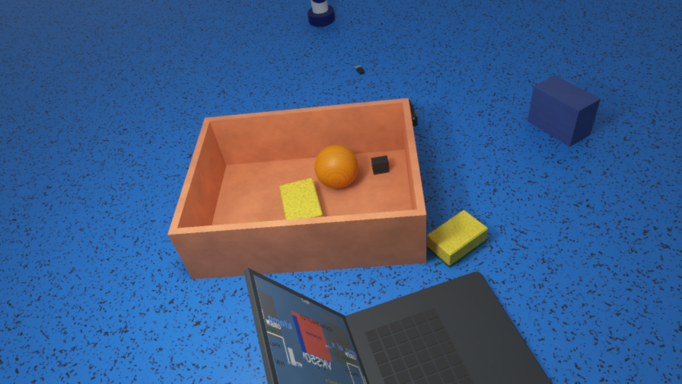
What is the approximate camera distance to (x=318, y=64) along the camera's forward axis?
1325 millimetres

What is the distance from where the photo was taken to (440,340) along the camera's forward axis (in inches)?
28.74

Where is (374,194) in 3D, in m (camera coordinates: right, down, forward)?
(0.064, 0.005, 0.965)

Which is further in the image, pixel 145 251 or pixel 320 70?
pixel 320 70

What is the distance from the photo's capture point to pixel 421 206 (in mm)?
771

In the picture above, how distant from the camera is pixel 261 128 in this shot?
1.01 meters

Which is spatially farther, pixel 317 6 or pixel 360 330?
pixel 317 6

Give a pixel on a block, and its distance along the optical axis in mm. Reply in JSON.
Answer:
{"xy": [380, 164], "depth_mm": 986}

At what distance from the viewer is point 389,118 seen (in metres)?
0.99

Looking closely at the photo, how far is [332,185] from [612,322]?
0.51 metres

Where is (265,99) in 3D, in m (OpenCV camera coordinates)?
(-0.184, -0.225, 1.240)

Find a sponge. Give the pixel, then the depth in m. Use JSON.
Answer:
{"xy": [457, 238], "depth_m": 0.826}

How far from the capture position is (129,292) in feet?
2.87

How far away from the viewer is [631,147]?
3.199ft

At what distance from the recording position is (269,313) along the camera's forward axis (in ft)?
2.00

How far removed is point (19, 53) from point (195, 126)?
810 millimetres

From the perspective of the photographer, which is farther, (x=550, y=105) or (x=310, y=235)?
(x=550, y=105)

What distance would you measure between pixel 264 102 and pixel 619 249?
2.679 feet

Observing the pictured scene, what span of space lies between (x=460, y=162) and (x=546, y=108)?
0.652 feet
